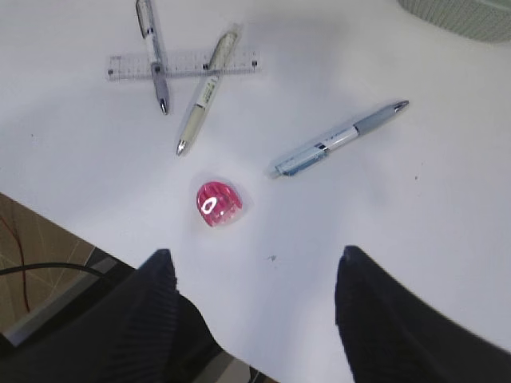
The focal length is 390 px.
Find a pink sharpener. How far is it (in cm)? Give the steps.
Position in the image: (219, 203)
Opposite edges: (205, 183), (229, 219)
Size in pixels = sqrt((229 - 205)^2 + (219 - 183)^2) = 43 px
Actual size ≈ 4.1 cm
Depth = focal length * actual size / size in pixels = 390 * 4.1 / 43 = 37.2 cm
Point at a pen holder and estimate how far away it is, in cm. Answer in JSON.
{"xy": [483, 20], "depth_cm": 32.7}
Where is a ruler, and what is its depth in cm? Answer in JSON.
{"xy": [184, 63], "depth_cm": 40.4}
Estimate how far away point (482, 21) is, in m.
0.331
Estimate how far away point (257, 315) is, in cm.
36.8
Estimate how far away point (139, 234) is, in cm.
39.3
